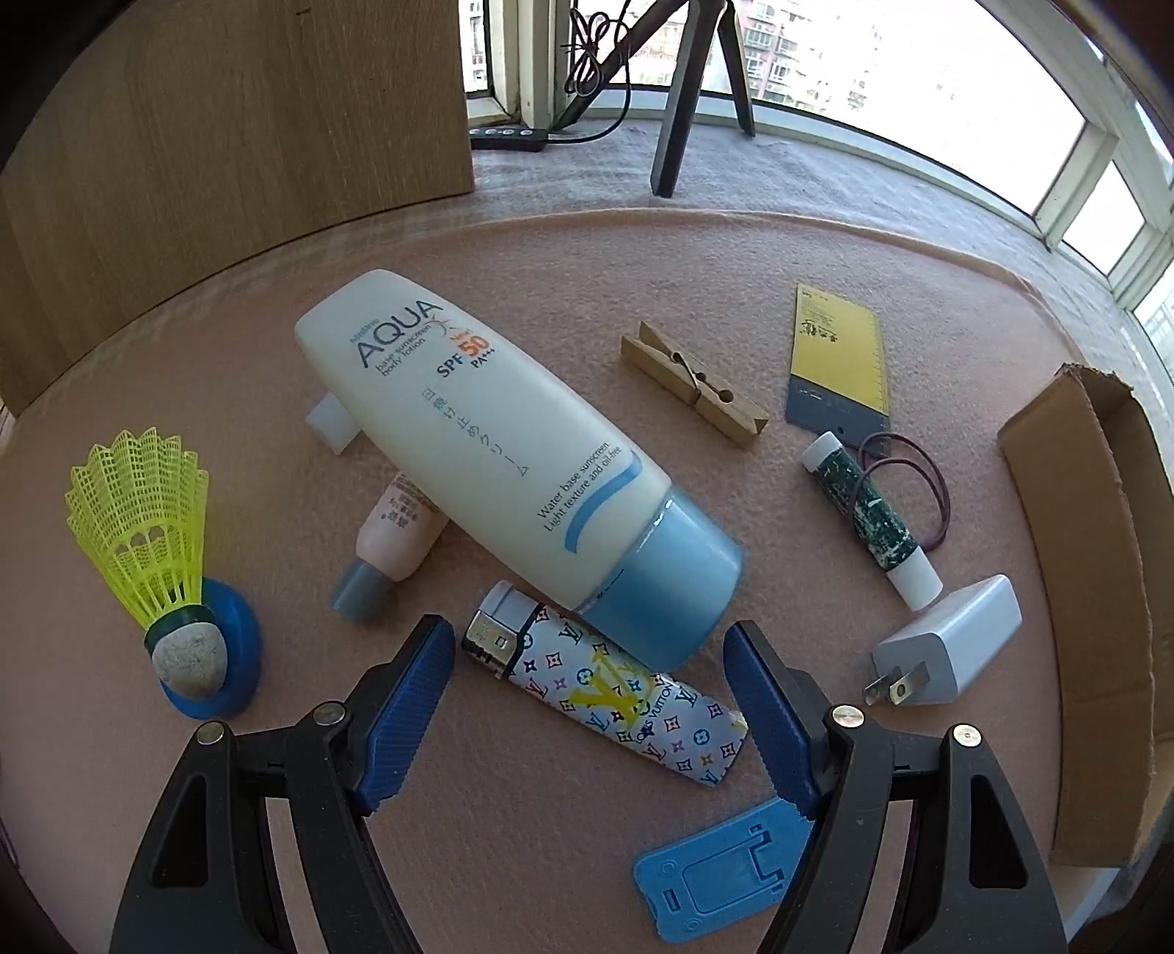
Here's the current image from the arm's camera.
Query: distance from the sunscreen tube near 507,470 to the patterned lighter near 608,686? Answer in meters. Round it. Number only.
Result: 0.06
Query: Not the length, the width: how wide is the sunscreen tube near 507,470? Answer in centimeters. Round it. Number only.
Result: 5
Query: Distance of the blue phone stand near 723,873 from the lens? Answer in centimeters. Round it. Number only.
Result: 9
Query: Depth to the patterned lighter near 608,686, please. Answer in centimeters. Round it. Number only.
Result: 11
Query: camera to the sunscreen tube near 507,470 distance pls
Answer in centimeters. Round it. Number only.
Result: 10
